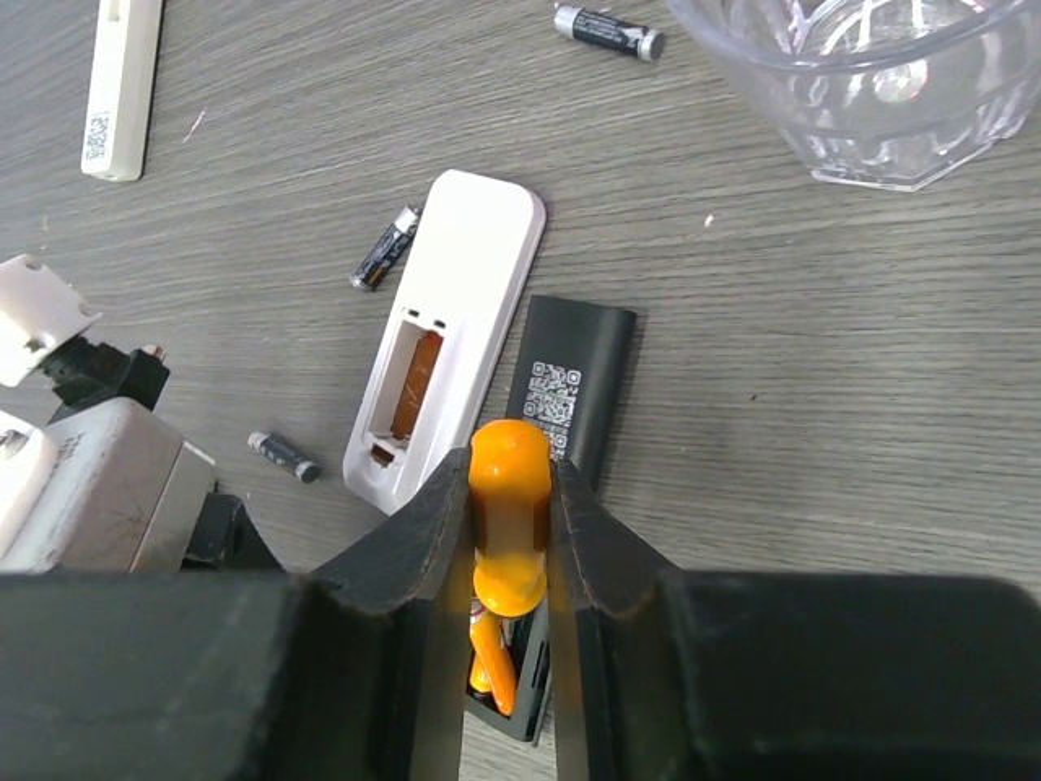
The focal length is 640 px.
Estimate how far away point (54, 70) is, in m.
0.460
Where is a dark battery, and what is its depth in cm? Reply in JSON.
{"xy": [396, 239], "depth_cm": 26.2}
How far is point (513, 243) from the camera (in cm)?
22.4
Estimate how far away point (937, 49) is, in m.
0.097
